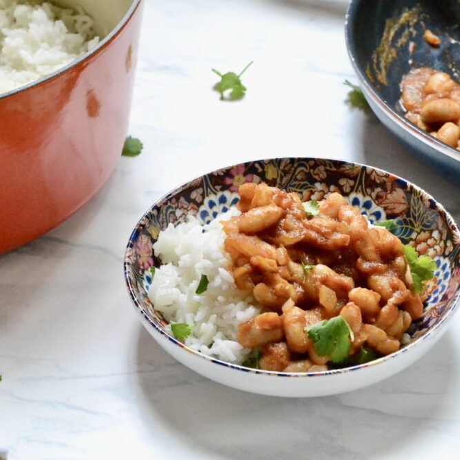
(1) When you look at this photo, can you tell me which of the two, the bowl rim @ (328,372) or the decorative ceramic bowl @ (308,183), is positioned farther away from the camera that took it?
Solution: The decorative ceramic bowl
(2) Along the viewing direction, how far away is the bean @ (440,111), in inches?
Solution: ~25.6 inches
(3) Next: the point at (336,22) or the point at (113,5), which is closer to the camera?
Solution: The point at (113,5)
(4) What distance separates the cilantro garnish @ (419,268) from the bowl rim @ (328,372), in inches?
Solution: ~3.5 inches
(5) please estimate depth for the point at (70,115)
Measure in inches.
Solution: ~21.7 inches
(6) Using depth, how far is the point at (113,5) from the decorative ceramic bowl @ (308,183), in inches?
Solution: ~5.5 inches
